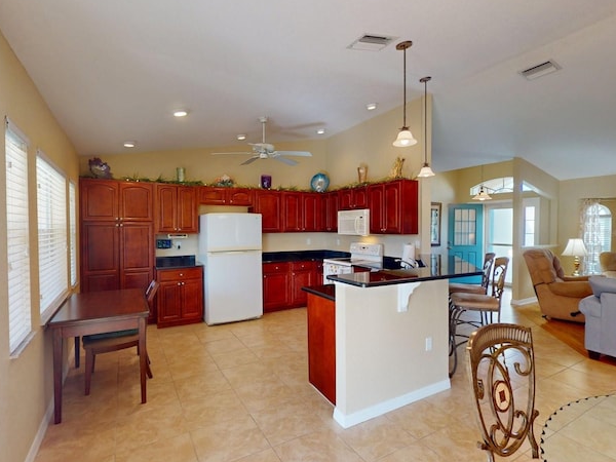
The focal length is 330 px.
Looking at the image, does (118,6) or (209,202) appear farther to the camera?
(209,202)

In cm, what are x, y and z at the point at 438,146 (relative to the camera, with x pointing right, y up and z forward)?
(229, 148, 575)

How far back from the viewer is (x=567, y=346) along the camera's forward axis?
13.2 ft

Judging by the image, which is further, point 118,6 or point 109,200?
point 109,200

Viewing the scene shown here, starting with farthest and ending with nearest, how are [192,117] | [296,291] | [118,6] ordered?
[296,291] → [192,117] → [118,6]

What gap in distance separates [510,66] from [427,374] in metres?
3.25

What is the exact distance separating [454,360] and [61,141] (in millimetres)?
4661

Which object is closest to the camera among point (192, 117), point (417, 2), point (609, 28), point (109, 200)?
point (417, 2)

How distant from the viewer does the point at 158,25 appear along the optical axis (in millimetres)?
2165

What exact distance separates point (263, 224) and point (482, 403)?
4177mm

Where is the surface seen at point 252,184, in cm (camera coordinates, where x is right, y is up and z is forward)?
(-103, 86, 613)

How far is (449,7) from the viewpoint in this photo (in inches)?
93.3

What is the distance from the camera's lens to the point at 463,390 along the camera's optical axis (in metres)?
2.95

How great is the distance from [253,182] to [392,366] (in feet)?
14.3

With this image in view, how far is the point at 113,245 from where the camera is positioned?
4803 mm

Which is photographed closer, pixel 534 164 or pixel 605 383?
pixel 605 383

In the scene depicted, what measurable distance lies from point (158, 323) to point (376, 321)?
145 inches

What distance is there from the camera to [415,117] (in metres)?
4.58

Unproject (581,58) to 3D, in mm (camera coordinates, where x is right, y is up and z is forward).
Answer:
(2664, 1683, 3190)

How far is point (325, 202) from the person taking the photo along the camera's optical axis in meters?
6.37

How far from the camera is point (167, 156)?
17.9 feet

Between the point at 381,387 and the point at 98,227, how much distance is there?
14.1 feet

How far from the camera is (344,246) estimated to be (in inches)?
255
